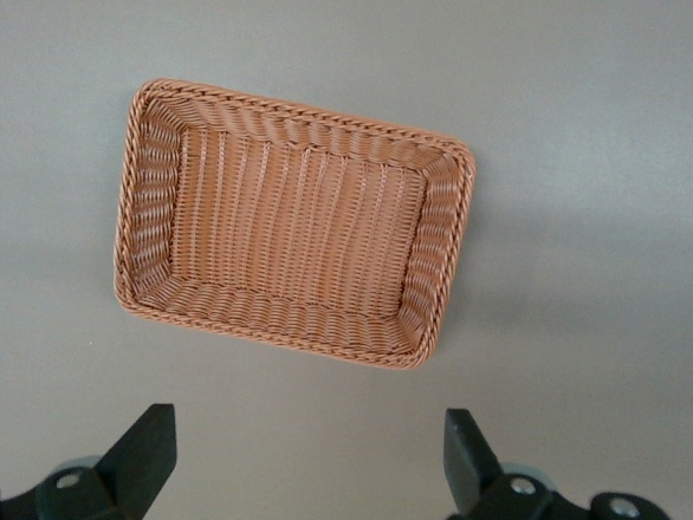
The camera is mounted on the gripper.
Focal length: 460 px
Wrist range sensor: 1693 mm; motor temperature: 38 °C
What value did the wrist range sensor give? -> 1693 mm
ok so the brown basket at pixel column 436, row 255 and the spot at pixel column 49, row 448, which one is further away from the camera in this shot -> The spot at pixel column 49, row 448.
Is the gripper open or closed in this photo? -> The gripper is open, with its two jaws apart.
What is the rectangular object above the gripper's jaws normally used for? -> Holding or storing items
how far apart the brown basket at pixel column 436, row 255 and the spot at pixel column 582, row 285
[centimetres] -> About 19.0 cm.
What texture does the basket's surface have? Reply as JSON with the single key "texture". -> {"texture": "woven"}
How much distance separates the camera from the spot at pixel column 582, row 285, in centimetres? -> About 53.7 cm.
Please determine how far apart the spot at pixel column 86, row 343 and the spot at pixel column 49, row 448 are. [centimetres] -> About 15.8 cm.
